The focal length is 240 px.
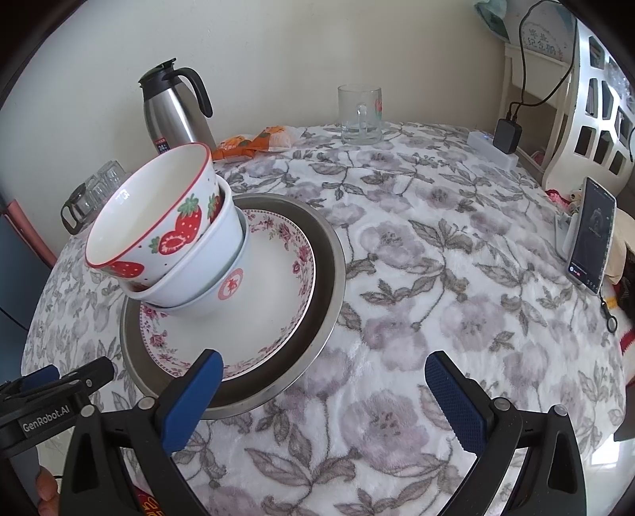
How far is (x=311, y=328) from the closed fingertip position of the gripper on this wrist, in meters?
0.038

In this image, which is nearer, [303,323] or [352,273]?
[303,323]

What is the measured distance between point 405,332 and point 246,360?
0.461 ft

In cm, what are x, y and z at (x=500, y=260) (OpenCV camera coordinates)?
(21.4, -2.3, 23.6)

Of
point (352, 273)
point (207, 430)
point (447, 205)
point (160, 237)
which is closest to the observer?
point (160, 237)

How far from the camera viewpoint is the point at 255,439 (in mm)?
173

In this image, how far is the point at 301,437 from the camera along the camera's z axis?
0.563 ft

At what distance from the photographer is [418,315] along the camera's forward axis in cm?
22.0

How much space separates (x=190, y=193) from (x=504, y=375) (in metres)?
0.283

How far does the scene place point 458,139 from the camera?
41.5 cm

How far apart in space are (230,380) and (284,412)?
64mm

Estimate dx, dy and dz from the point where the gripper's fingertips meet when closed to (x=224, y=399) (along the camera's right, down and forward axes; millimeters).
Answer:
(-67, 45, 13)

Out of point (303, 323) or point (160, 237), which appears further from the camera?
point (303, 323)

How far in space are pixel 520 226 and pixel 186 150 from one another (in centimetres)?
40.8

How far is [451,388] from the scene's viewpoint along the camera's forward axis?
7.9cm

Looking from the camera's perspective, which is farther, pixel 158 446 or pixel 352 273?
pixel 352 273

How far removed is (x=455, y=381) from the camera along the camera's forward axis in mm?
78

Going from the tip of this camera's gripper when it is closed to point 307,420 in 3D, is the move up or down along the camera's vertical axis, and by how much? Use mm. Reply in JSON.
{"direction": "down", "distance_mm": 81}

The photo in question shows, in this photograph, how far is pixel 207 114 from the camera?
349mm

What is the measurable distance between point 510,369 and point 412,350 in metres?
0.107

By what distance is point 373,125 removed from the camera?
0.376 metres

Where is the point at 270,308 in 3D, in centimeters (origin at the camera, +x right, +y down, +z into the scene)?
(-4.6, 2.5, 21.2)

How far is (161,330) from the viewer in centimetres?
19.5

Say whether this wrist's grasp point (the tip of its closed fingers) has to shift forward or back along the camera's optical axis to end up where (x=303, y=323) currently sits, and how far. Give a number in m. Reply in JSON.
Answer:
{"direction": "forward", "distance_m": 0.040}

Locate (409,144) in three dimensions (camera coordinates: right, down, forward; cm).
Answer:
(17.1, -26.4, 40.1)

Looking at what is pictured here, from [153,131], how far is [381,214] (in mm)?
479

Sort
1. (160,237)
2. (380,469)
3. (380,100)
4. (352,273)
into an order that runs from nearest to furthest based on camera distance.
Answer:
(160,237) < (380,469) < (352,273) < (380,100)
